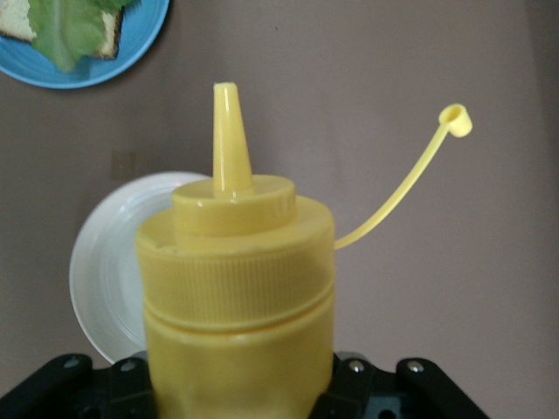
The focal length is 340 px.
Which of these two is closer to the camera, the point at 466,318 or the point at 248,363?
the point at 248,363

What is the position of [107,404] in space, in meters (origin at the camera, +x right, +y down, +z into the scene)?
(-0.048, 0.054, 0.093)

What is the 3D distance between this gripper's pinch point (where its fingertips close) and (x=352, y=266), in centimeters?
19.2

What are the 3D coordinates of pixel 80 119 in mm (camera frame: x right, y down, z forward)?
(-194, -89, 324)

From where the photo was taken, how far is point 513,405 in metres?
0.35

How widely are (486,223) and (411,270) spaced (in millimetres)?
91

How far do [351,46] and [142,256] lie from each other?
12.65 inches

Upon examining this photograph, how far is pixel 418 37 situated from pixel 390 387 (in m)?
0.34

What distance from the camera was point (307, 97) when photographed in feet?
1.08

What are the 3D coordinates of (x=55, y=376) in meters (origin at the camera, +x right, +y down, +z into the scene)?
(-0.065, 0.048, 0.097)

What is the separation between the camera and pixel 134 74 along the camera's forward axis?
1.063 feet

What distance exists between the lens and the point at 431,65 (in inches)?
13.11

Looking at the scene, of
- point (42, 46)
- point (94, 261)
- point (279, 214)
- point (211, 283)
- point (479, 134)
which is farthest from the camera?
point (479, 134)

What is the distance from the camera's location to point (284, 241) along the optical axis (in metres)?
0.08

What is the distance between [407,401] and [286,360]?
0.139 ft

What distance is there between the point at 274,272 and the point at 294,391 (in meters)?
0.03

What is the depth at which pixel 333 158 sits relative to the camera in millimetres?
333

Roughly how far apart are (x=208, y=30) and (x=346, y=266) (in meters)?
0.27

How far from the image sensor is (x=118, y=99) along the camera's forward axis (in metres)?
0.32

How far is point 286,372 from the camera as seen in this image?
0.262ft

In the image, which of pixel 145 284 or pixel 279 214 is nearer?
pixel 145 284

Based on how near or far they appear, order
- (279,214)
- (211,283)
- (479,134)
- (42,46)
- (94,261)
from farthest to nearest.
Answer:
(479,134) > (94,261) > (42,46) > (279,214) > (211,283)

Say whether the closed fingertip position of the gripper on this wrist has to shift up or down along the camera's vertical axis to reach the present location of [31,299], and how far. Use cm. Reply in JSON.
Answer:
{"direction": "down", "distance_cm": 2.8}

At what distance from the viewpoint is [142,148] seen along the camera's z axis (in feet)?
1.07

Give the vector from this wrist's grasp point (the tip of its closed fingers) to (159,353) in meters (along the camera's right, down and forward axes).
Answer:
(-0.019, -0.025, -0.081)

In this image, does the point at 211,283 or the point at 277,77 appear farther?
the point at 277,77

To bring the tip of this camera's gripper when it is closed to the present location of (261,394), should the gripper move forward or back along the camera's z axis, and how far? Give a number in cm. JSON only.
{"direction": "back", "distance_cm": 8.5}
